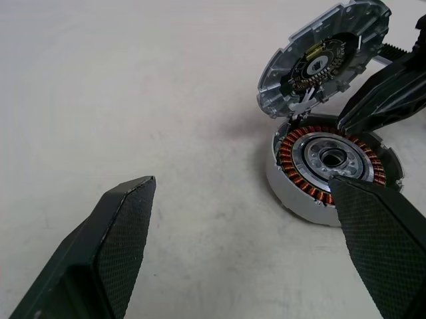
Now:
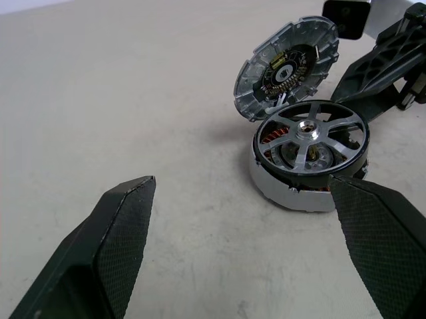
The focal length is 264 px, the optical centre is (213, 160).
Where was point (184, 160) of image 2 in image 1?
[192, 157]
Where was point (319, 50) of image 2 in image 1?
[363, 40]
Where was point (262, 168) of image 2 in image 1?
[284, 175]
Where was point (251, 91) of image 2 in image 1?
[278, 85]
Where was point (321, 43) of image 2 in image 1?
[367, 32]
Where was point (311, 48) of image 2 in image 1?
[354, 38]
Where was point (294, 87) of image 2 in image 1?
[325, 81]
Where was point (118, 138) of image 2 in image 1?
[119, 128]
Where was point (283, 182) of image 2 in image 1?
[307, 193]
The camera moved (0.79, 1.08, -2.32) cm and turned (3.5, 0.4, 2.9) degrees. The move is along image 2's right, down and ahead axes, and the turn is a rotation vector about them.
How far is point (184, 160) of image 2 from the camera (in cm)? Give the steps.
In image 1: (192, 157)
Lens distortion: small
Corrected for the turn = (192, 157) rotated by (-3.5, -0.4, -2.9) degrees = (190, 174)
Shift in y = 174 - 160 = 14 px
Pixels from centre = 174 - 160 = 14 px
Depth = (focal length × move down - pixels from centre × move ahead) / shift = (264 × 1.08 - 14 × (-2.32)) / 14 = (285.12 - (-32.48)) / 14 = 317.6 / 14 = 22.7 cm
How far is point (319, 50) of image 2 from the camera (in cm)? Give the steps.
In image 1: (363, 40)
Lens distortion: small
Corrected for the turn = (363, 40) rotated by (-3.5, -0.4, -2.9) degrees = (351, 52)
Shift in x = 351 - 319 = 32 px
Pixels from centre = 351 - 213 = 138 px
Depth = (focal length × move right - pixels from centre × move ahead) / shift = (264 × 0.79 - 138 × (-2.32)) / 32 = (208.56 - (-320.16)) / 32 = 528.72 / 32 = 16.5 cm
